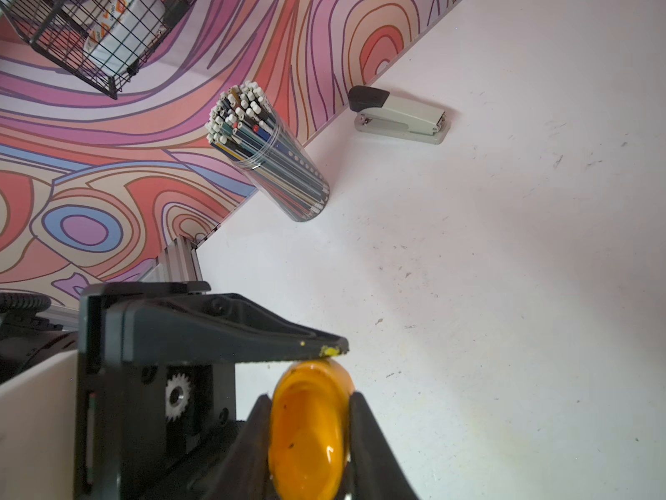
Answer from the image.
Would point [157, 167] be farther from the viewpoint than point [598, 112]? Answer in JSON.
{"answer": true}
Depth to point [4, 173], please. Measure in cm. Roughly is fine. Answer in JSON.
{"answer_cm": 39}
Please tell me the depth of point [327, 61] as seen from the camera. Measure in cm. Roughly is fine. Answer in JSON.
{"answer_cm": 51}
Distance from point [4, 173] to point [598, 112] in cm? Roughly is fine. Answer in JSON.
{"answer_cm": 79}
